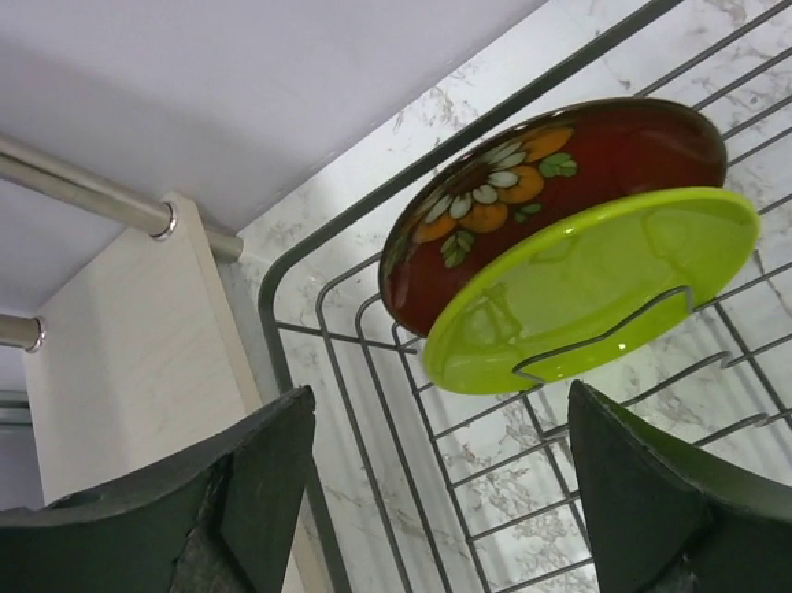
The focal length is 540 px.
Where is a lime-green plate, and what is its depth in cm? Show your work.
Position in the image: (567, 284)
Opposite edges: (425, 365), (756, 212)
Size in the image = sqrt((756 - 425)^2 + (365 - 212)^2) = 365 px
True size: about 13.9 cm
Depth = focal length * true size / size in the image = 540 * 13.9 / 365 = 20.6 cm
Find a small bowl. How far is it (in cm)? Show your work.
Position in the image: (577, 158)
Opposite edges: (378, 277), (698, 114)
Size in the image = sqrt((698 - 378)^2 + (277 - 114)^2) = 359 px
True size: about 13.3 cm
Depth = focal length * true size / size in the image = 540 * 13.3 / 359 = 20.0 cm
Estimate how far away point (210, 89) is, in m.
0.333
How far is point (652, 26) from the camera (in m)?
0.327
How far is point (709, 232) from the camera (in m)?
0.202
